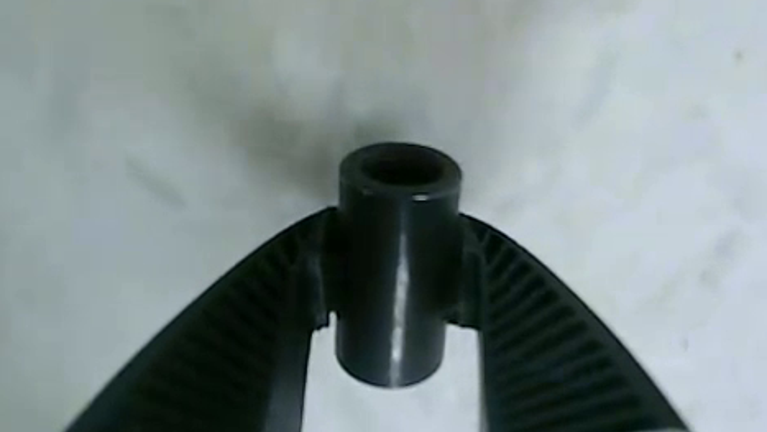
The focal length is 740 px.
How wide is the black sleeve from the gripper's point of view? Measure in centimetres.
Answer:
2.1 cm
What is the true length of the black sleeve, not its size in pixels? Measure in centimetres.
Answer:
4.0 cm
